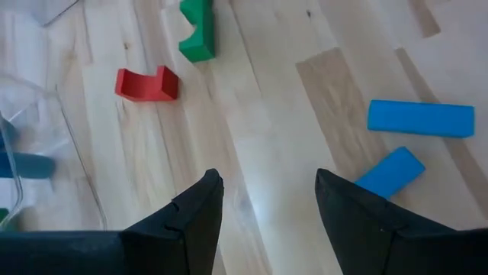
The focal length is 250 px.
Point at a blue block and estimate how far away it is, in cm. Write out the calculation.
Location: (422, 118)
Opposite edges: (420, 134), (422, 103)
Apparent size = √((422 - 420)² + (134 - 103)²) = 31 px
Actual size ≈ 2.6 cm
Distance from the camera = focal length × actual size / apparent size = 250 × 2.6 / 31 = 21.0 cm
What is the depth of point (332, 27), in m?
0.253
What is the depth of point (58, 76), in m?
0.342
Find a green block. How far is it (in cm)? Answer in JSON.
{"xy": [197, 46], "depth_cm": 25.8}
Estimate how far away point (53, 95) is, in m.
0.337
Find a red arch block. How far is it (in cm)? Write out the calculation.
Location: (141, 88)
Opposite edges: (116, 84), (178, 84)
Apparent size = 178 - 116 = 62 px
Actual size ≈ 6.7 cm
Distance from the camera = focal length × actual size / apparent size = 250 × 6.7 / 62 = 27.0 cm
